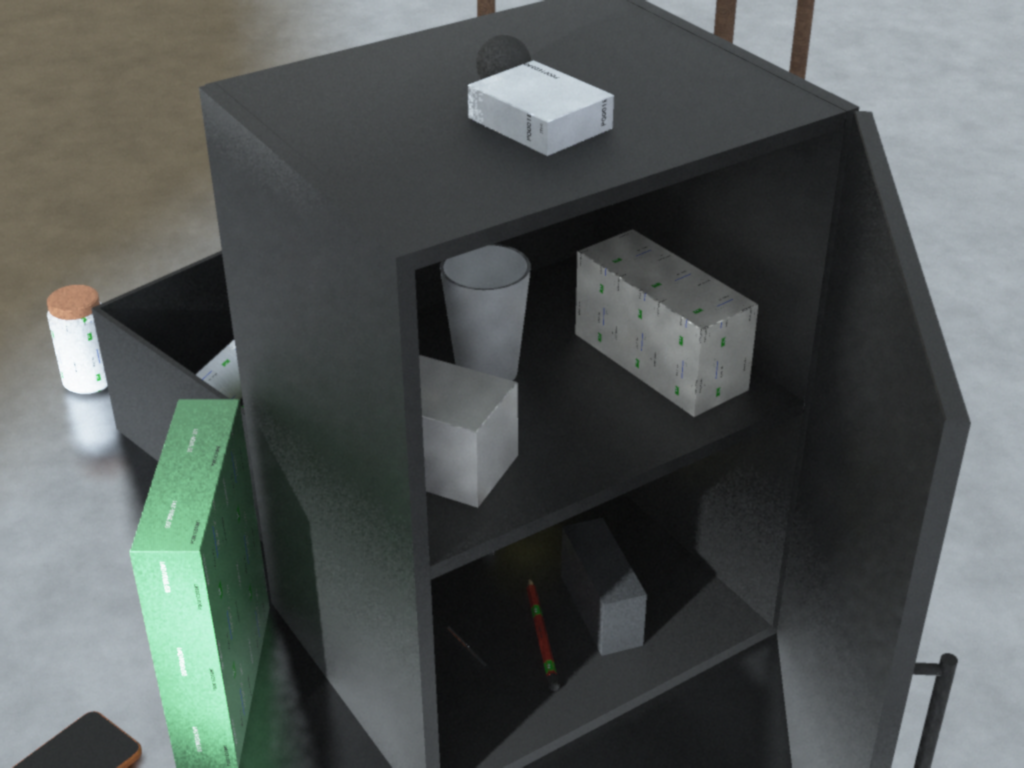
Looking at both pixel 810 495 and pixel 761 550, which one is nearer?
pixel 810 495

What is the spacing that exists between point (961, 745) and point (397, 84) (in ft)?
2.543

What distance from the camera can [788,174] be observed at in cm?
116.6

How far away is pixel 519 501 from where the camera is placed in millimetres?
1139

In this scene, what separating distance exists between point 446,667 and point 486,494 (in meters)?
0.290

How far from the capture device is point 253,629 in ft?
4.458

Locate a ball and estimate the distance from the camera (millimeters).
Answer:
[501, 55], 1087 millimeters

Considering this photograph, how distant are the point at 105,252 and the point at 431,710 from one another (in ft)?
3.596

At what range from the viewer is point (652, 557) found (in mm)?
1487

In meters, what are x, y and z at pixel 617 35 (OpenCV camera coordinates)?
(0.089, -0.295, 1.208)

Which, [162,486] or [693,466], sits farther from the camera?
[693,466]

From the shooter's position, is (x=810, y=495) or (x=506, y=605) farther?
(x=506, y=605)

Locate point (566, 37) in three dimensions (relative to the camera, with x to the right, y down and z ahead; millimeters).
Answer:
(46, -292, 1205)

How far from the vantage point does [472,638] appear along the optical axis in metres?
1.394

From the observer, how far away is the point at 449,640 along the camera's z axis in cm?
139.2

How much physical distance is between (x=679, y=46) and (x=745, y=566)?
0.521 metres

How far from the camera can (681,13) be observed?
2.750 m

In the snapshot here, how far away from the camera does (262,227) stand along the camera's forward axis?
1.106 metres
